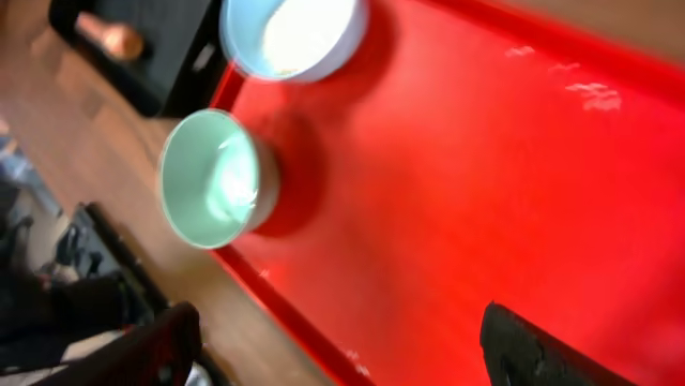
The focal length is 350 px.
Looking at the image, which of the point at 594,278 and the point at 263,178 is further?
the point at 263,178

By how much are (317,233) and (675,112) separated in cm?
25.0

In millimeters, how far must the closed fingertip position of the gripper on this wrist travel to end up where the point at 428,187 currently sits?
182

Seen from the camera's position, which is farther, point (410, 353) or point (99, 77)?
point (99, 77)

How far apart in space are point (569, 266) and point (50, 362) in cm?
41.0

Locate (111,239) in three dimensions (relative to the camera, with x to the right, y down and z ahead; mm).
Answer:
(-283, 59, 429)

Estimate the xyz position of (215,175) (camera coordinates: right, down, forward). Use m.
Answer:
(-0.125, -0.017, 0.352)

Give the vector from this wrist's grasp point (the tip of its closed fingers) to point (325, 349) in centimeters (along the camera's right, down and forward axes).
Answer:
(-1.1, 9.9, 20.1)

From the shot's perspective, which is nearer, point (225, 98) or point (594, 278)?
point (594, 278)

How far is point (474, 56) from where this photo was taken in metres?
0.245

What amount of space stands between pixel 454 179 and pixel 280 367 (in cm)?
22.7

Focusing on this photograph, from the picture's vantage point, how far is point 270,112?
0.326 meters

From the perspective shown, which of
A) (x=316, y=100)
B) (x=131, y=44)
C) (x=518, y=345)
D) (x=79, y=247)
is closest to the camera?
(x=518, y=345)

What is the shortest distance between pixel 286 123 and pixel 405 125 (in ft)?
0.365

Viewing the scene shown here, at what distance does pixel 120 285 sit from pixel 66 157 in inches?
9.23

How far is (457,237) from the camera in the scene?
0.250 metres

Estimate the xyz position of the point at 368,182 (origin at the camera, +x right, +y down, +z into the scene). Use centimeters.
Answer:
(2.4, -0.7, 28.1)

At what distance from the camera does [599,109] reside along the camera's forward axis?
21.2 cm

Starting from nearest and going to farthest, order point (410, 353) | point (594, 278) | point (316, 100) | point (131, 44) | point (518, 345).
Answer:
point (518, 345)
point (594, 278)
point (410, 353)
point (316, 100)
point (131, 44)

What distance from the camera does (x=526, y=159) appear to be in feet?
0.756

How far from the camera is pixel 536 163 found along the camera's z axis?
0.748 feet

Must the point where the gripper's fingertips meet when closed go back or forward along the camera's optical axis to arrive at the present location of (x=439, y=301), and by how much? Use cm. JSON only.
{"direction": "forward", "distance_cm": 16.1}

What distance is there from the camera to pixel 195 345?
0.093m

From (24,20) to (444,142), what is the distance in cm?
68.6

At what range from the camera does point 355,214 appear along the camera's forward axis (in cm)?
28.6

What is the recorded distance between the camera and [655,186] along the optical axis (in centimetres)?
20.0

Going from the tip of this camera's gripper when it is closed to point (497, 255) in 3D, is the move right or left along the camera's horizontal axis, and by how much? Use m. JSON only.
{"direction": "right", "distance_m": 0.109}
